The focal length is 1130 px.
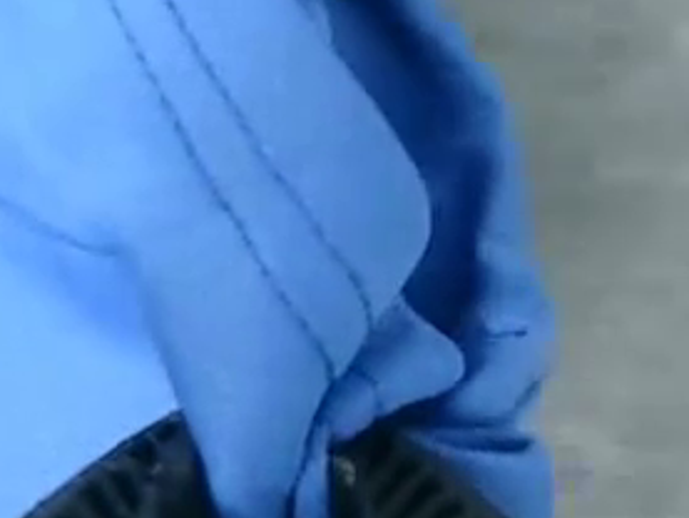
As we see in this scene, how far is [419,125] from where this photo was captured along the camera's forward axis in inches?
5.93

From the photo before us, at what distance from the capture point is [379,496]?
116 mm

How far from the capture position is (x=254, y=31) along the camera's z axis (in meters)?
0.12

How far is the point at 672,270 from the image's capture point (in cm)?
17.1

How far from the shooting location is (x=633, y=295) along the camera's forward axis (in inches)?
6.81

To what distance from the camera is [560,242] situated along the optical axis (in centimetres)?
17.2

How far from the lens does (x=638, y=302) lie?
17.3 centimetres
